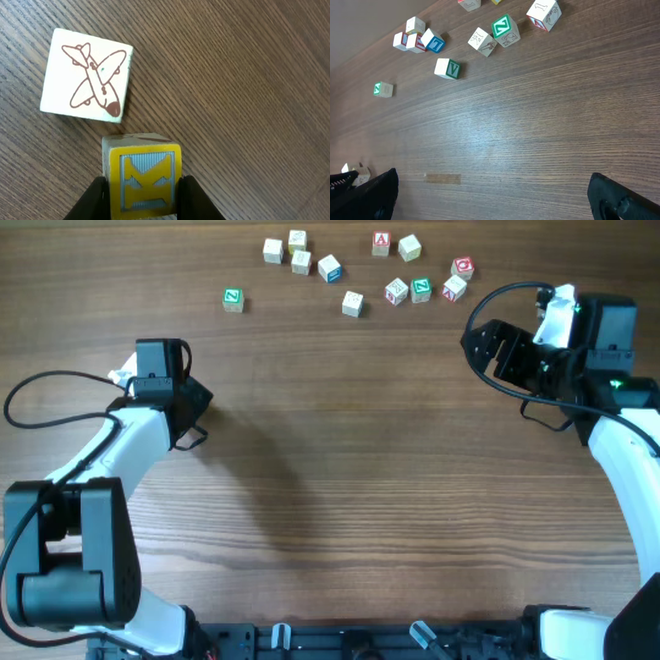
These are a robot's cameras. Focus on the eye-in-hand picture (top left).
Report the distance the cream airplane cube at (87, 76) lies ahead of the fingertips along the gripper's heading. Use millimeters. around 10 millimeters
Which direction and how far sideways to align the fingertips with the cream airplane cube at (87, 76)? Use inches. left 0.8 inches
